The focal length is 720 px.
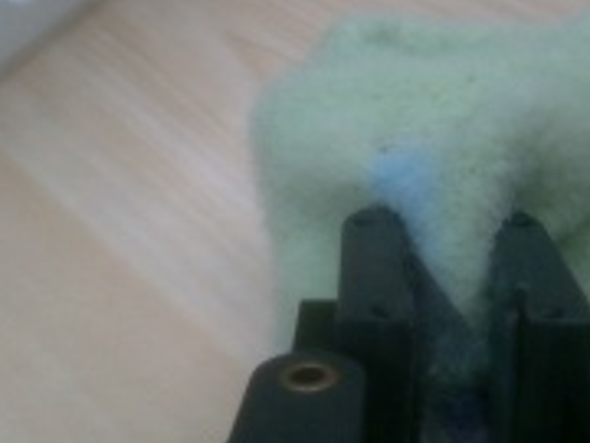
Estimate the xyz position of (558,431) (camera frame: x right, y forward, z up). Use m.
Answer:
(0.028, 0.073, -0.022)

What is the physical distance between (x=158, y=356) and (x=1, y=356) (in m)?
0.04

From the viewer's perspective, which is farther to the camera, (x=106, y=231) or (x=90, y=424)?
(x=106, y=231)

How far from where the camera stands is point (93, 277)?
18.6 centimetres

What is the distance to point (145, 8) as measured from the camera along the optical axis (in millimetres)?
232

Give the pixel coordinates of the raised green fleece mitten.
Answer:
[463, 123]

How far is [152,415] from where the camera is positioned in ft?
0.54

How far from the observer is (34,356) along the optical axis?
0.585 feet

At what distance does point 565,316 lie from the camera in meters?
0.07

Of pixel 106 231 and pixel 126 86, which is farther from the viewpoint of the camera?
pixel 126 86

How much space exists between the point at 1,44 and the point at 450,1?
0.14 meters

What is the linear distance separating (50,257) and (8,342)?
24 millimetres

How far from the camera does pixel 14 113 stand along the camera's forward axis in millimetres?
221

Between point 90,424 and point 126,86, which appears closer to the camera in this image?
point 90,424

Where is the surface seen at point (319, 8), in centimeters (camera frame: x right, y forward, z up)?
(0.8, 21.6, 6.5)

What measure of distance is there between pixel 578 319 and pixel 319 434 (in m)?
0.03

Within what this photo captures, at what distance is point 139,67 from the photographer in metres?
0.22

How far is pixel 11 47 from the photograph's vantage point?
0.23 m
